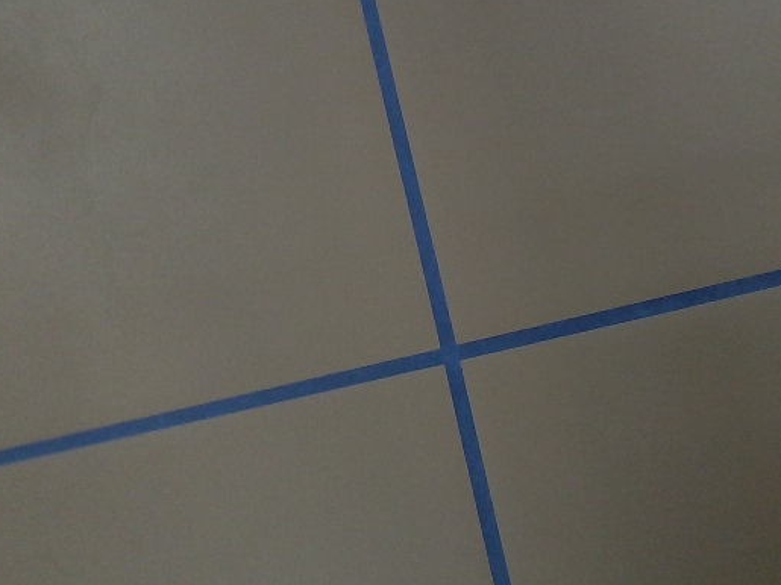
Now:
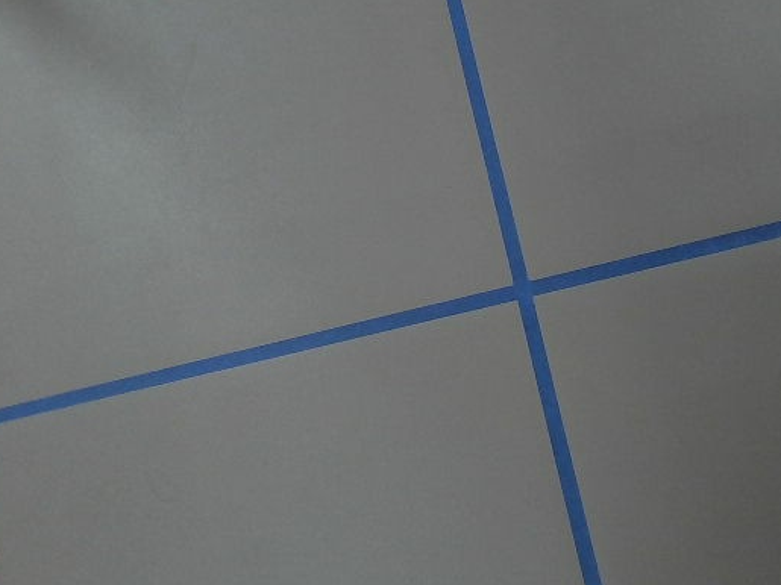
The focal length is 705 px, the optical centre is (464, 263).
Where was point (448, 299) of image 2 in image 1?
[372, 363]
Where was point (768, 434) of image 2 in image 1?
[694, 502]
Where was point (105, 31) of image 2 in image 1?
[0, 66]
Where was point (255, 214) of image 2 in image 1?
[166, 270]
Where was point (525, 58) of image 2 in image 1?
[453, 111]
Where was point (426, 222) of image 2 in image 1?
[350, 281]
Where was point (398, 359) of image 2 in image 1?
[319, 427]
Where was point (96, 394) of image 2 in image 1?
out of view
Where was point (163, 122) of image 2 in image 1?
[64, 168]
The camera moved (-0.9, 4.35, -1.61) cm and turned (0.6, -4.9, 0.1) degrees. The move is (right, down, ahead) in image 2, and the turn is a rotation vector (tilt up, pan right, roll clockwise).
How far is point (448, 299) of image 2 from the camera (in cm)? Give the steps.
In image 1: (372, 363)
Lens distortion: small
Without the rotation = (372, 363) rotated by (-0.6, 4.9, -0.1) degrees = (433, 370)
Disparity in y = 370 − 299 = 71 px
Pixels from centre = 370 − 263 = 107 px
Depth = (focal length × move down − pixels from centre × move ahead) / disparity = (705 × 4.35 − 107 × (-1.61)) / 71 = (3066.75 − (-172.27)) / 71 = 3239.02 / 71 = 45.6 cm
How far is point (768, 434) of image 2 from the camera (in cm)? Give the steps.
In image 1: (694, 502)
Lens distortion: small
Without the rotation = (694, 502) rotated by (-0.6, 4.9, -0.1) degrees = (764, 518)
Disparity in y = 518 − 434 = 84 px
Pixels from centre = 518 − 263 = 255 px
Depth = (focal length × move down − pixels from centre × move ahead) / disparity = (705 × 4.35 − 255 × (-1.61)) / 84 = (3066.75 − (-410.55)) / 84 = 3477.3 / 84 = 41.4 cm
